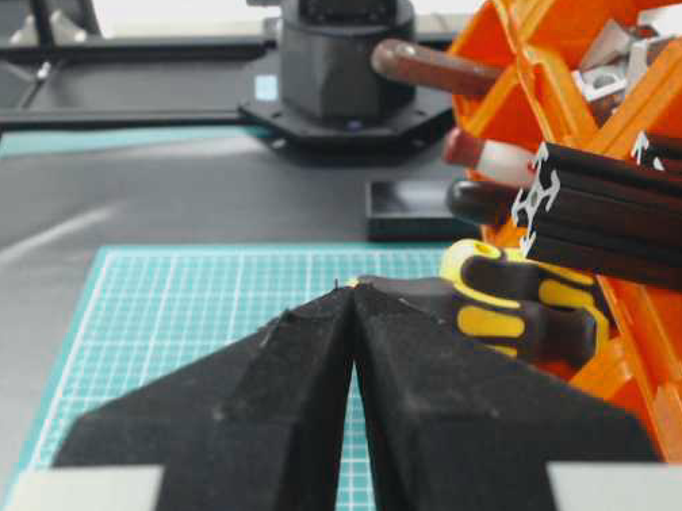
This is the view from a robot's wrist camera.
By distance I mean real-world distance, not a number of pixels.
distance from point (263, 445) to point (194, 127) is roughly 27.2 inches
The range from the camera to point (563, 226) is 7.8 inches.
Measured from the camera, point (194, 127) sits behind point (466, 257) by 17.4 inches.
From the camera's viewpoint, the closer of point (85, 392) and point (393, 185) is point (85, 392).
